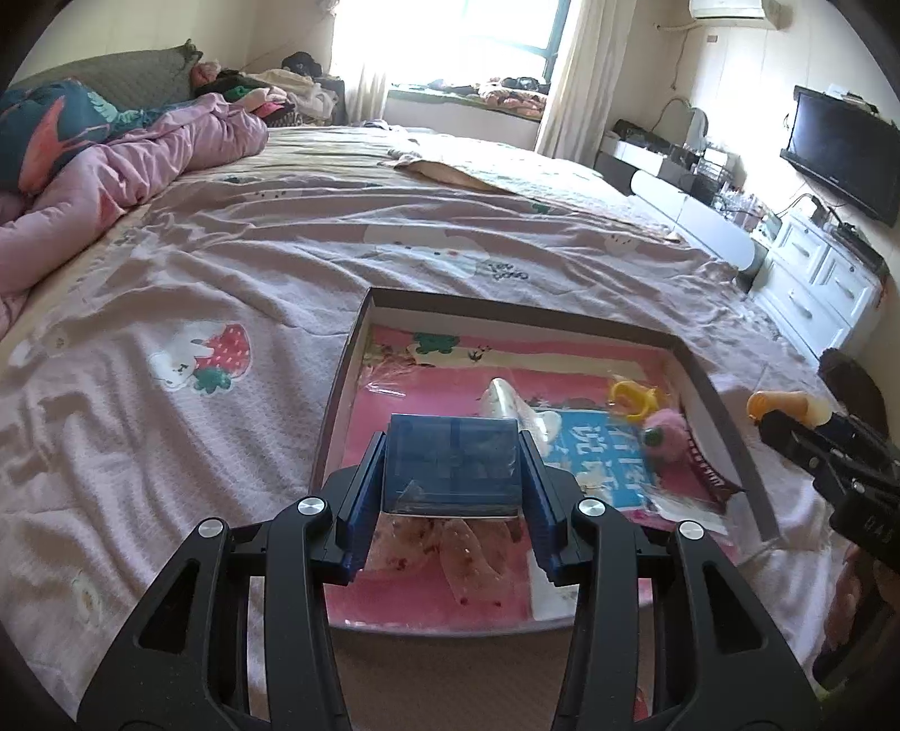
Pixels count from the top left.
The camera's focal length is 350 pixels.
(1) Sliding the pink pom-pom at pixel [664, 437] straight sideways out of the frame, which way is the shorter trip, left or right?
Solution: right
(2) Would the centre of the photo get closer to the pink pom-pom if the pink pom-pom were nudged slightly rightward?
Solution: no
